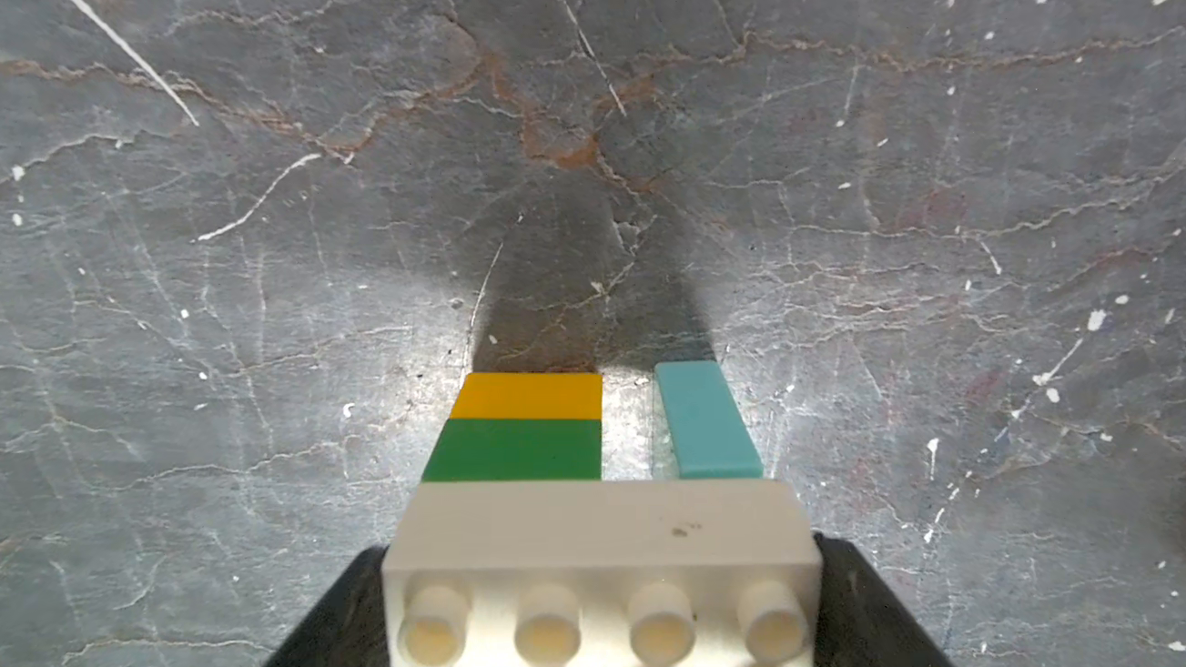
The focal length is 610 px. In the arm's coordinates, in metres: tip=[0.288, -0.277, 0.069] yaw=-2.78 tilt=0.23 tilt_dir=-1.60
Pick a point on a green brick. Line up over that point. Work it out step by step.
Green brick: at (488, 449)
Spot straight below the gripper: (605, 587)
Offset right in the image ≈ -0.019 m
Offset up in the image ≈ 0.008 m
Image right, in the arm's axes = (cos(yaw), sin(yaw)) = (cos(-2.78), sin(-2.78)) = (-0.935, -0.354)
Image up, in the arm's axes = (-sin(yaw), cos(yaw)) = (0.354, -0.935)
Move = offset right · image right + offset up · image up = -0.019 · (-0.935, -0.354) + 0.008 · (0.354, -0.935) = (0.021, -0.001) m
New position = tip + move = (0.288, -0.277) + (0.021, -0.001) = (0.309, -0.278) m
Distance to move = √(0.021² + (-0.001)²) = 0.021 m
Lined up to begin with (within 0.02 m)? 0.021 ≥ 0.02, so no
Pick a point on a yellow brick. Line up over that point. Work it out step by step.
Yellow brick: at (561, 396)
Spot straight below the gripper: (605, 587)
Offset right in the image ≈ -0.005 m
Offset up in the image ≈ 0.008 m
Image right, in the arm's axes = (cos(yaw), sin(yaw)) = (cos(-2.78), sin(-2.78)) = (-0.935, -0.354)
Image up, in the arm's axes = (-sin(yaw), cos(yaw)) = (0.354, -0.935)
Move = offset right · image right + offset up · image up = -0.005 · (-0.935, -0.354) + 0.008 · (0.354, -0.935) = (0.008, -0.006) m
New position = tip + move = (0.288, -0.277) + (0.008, -0.006) = (0.296, -0.283) m
Distance to move = √(0.008² + (-0.006)²) = 0.010 m
Lined up to begin with (within 0.02 m)? 0.010 < 0.02, so yes
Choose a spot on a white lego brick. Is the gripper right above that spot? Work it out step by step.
White lego brick: at (566, 563)
Spot straight below the gripper: (605, 587)
Offset right in the image ≈ -0.006 m
Offset up in the image ≈ 0.011 m
Image right, in the arm's axes = (cos(yaw), sin(yaw)) = (cos(-2.78), sin(-2.78)) = (-0.935, -0.354)
Image up, in the arm's axes = (-sin(yaw), cos(yaw)) = (0.354, -0.935)
Move = offset right · image right + offset up · image up = -0.006 · (-0.935, -0.354) + 0.011 · (0.354, -0.935) = (0.010, -0.008) m
New position = tip + move = (0.288, -0.277) + (0.010, -0.008) = (0.298, -0.285) m
Distance to move = √(0.010² + (-0.008)²) = 0.013 m
Lined up (within 0.02 m)? 0.013 < 0.02, so yes
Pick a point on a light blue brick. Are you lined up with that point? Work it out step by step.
Light blue brick: at (712, 445)
Spot straight below the gripper: (605, 587)
Offset right in the image ≈ 0.022 m
Offset up in the image ≈ 0.008 m
Image right, in the arm's axes = (cos(yaw), sin(yaw)) = (cos(-2.78), sin(-2.78)) = (-0.935, -0.354)
Image up, in the arm's axes = (-sin(yaw), cos(yaw)) = (0.354, -0.935)
Move = offset right · image right + offset up · image up = 0.022 · (-0.935, -0.354) + 0.008 · (0.354, -0.935) = (-0.018, -0.015) m
New position = tip + move = (0.288, -0.277) + (-0.018, -0.015) = (0.270, -0.292) m
Distance to move = √((-0.018)² + (-0.015)²) = 0.023 m
Lined up (within 0.02 m)? 0.023 ≥ 0.02, so no
